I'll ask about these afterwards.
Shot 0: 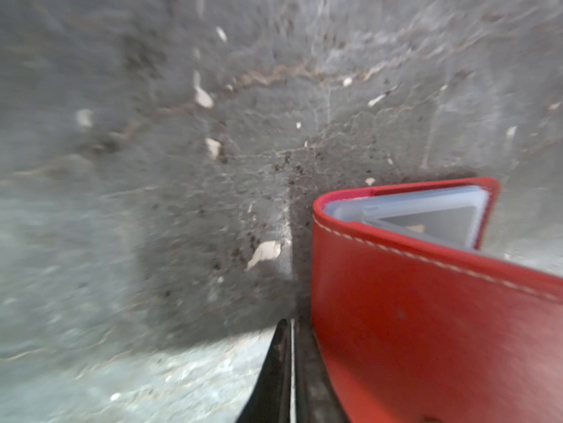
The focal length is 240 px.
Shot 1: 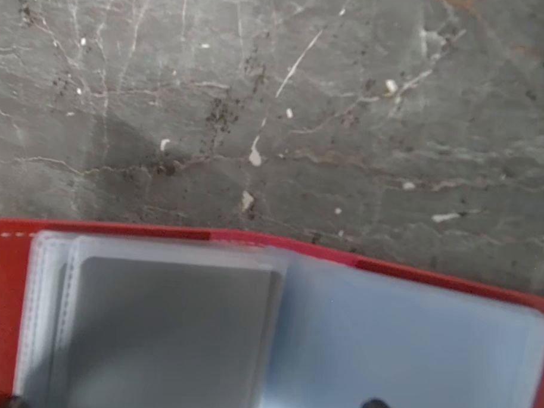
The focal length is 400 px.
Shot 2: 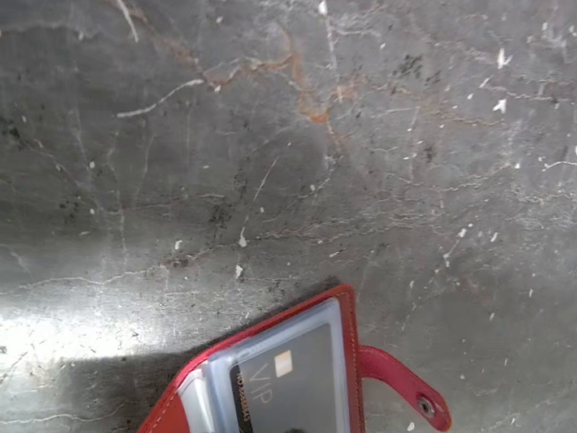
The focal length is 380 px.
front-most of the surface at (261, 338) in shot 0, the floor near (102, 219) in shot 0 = floor near (102, 219) in shot 0
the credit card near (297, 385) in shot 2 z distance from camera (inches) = 7
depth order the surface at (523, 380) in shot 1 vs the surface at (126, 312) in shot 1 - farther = surface at (523, 380) in shot 1
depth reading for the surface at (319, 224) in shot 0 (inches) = 3
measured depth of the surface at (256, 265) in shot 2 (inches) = 7
